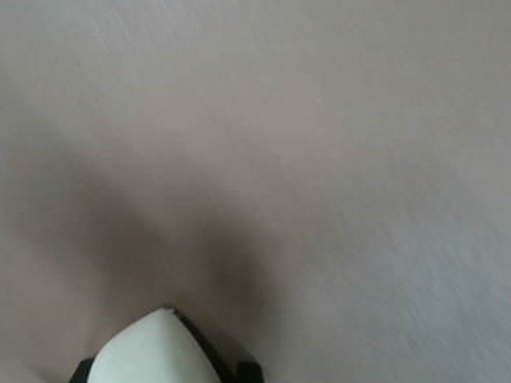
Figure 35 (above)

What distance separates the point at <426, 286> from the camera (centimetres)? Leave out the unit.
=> 15.4
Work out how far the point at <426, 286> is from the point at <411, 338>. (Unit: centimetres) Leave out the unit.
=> 1.7
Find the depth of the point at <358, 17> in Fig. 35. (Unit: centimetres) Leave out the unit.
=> 13.8
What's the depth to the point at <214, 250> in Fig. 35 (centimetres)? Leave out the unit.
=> 14.6
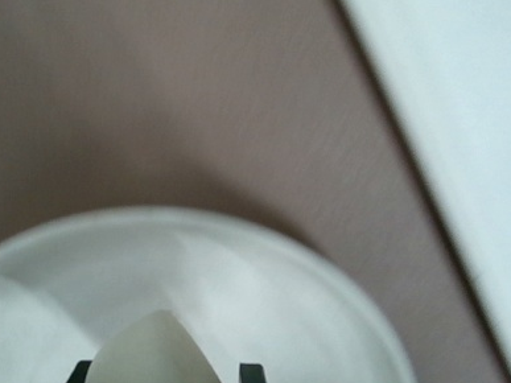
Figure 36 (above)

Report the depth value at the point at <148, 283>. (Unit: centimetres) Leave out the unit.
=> 18.5
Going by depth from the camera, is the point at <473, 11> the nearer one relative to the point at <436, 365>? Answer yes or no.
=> Yes
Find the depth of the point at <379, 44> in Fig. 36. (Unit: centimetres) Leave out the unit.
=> 17.2
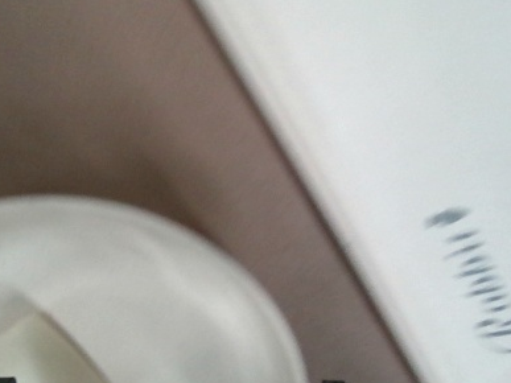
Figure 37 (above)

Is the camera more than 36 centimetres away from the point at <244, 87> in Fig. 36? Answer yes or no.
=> No
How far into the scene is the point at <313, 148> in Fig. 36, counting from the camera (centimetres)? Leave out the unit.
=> 18.3
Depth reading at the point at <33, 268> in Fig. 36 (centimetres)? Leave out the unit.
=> 17.3
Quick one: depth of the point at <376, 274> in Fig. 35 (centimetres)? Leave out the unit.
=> 15.2
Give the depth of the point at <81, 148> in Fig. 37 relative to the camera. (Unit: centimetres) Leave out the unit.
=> 18.9
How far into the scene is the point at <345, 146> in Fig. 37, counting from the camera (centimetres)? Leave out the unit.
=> 20.5
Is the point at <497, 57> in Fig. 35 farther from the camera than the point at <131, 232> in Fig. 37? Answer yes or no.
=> No
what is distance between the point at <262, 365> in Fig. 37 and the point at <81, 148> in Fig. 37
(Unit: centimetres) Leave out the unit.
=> 11.8
